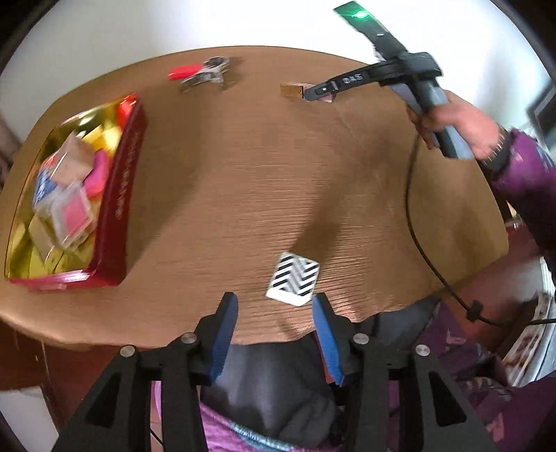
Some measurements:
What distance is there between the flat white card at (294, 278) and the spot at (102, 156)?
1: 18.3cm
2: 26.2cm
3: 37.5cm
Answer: 2
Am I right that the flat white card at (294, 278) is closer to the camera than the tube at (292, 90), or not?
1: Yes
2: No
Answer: 1
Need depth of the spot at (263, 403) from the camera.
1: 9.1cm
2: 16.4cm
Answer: 2
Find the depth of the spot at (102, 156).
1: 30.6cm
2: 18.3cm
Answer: 2
